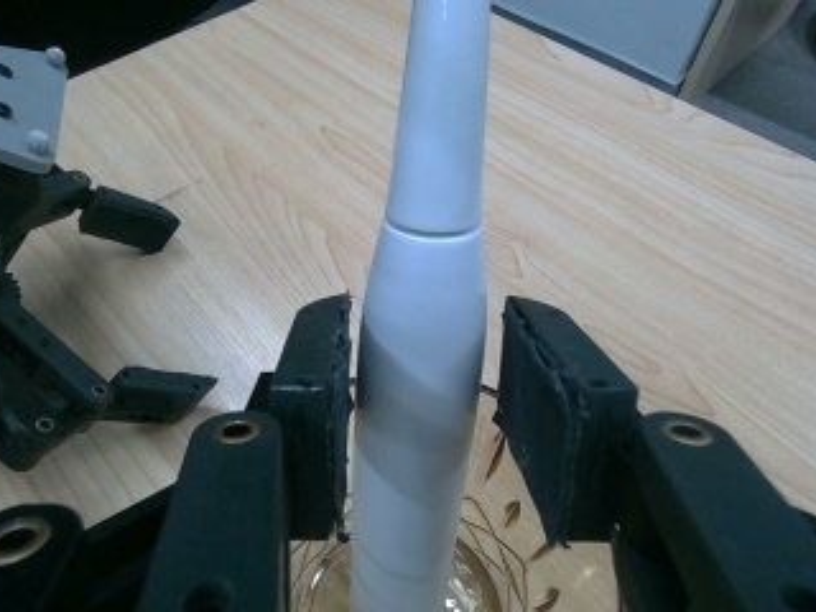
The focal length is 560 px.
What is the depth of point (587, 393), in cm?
7.1
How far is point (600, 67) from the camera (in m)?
0.372
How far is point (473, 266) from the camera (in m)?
0.086
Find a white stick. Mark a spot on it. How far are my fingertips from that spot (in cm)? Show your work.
Where the fingertips would meet: at (422, 338), depth: about 11.2 cm
White stick: at (422, 325), depth: about 8.6 cm
Ahead = object depth - fingertip depth = 8.6 - 11.2 = -2.6 cm
Right of the fingertips: about -0.2 cm
Down from the fingertips: about -0.3 cm
Straight-line distance = sqrt(ahead^2 + right^2 + down^2) = sqrt((-2.6)^2 + (-0.2)^2 + (-0.3)^2) = 2.6 cm
